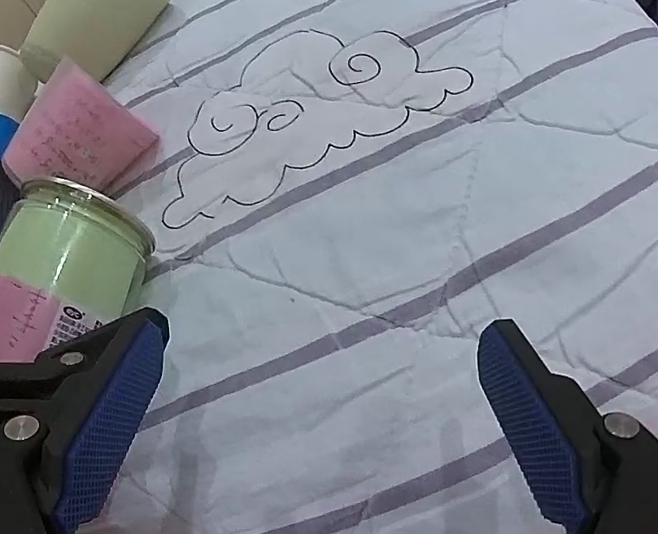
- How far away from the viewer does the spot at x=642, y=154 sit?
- 17.0 cm
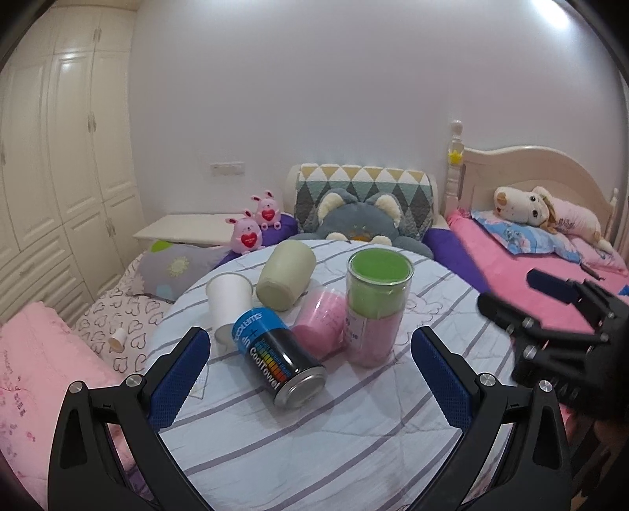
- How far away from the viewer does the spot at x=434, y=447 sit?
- 15.9 cm
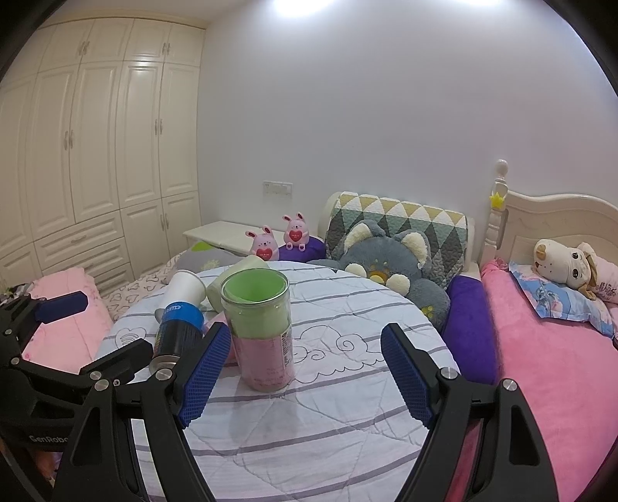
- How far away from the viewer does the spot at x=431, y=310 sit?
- 72.6 cm
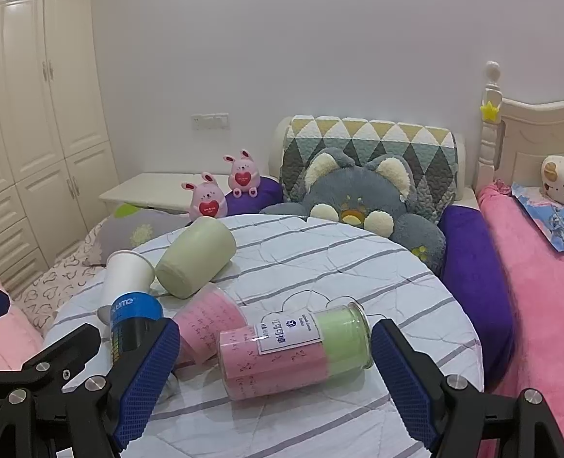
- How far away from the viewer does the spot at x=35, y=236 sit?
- 139.2 cm
